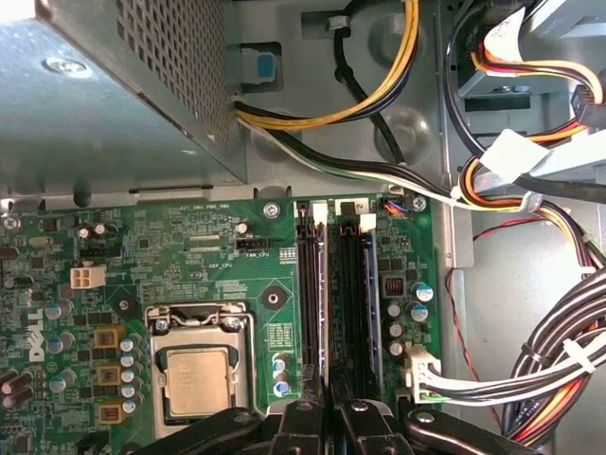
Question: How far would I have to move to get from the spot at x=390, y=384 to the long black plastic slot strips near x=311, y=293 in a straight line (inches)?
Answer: 2 inches

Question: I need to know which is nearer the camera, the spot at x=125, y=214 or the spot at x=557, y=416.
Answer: The spot at x=557, y=416

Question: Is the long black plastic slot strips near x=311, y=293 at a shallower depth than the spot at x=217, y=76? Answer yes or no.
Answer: No

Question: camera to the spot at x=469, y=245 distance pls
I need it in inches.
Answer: 8 inches

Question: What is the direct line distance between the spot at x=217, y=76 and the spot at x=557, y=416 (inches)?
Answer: 7 inches

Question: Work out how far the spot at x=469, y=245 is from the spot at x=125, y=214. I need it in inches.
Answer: 7 inches

